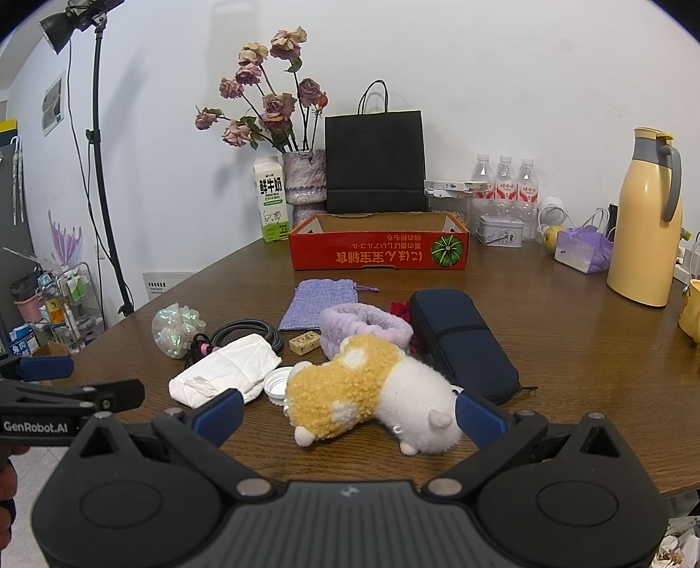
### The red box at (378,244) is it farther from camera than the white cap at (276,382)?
yes

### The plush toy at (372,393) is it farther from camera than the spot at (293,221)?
no

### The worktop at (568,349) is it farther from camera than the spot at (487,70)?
no

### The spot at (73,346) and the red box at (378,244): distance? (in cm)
184.5

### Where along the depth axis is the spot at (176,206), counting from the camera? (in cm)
107.9

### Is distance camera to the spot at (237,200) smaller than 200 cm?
yes

